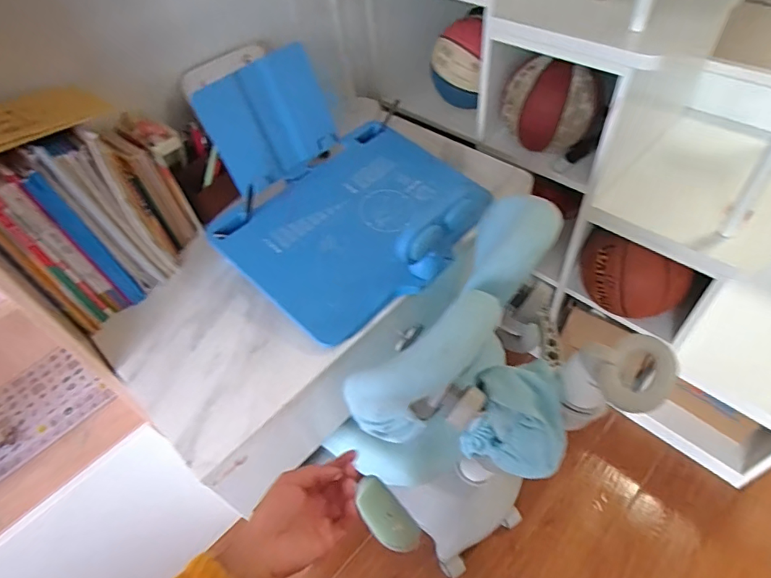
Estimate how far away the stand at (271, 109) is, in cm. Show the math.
Edge pixels: (212, 143), (321, 86)
Real size ≈ 23.0 cm
Size in the image = √((321 − 212)² + (143 − 86)²) = 123 px
Focal length ≈ 470 px
Depth = focal length × real size ÷ size in the image = 470 × 23.0 ÷ 123 = 87.9 cm
